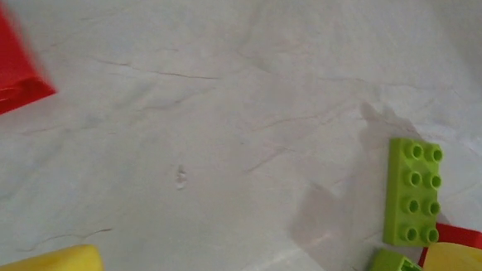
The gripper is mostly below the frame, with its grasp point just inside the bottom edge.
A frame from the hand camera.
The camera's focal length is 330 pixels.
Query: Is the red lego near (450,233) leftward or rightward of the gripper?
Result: Right, no doubt.
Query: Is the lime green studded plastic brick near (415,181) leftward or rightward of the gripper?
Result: Right, no doubt.
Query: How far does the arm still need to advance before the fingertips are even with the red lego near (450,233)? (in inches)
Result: The red lego near (450,233): 3.2 inches.
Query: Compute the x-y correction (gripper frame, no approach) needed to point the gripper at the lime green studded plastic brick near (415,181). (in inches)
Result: It's 3.6 inches right and 1.4 inches down in the gripper's frame.
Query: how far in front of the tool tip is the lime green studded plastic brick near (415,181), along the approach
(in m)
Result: Around 0.093 metres to go.
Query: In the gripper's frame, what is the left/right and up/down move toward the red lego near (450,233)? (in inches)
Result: The sideways and vertical offset from the gripper's axis to the red lego near (450,233) is 4.5 inches right and 2.5 inches down.
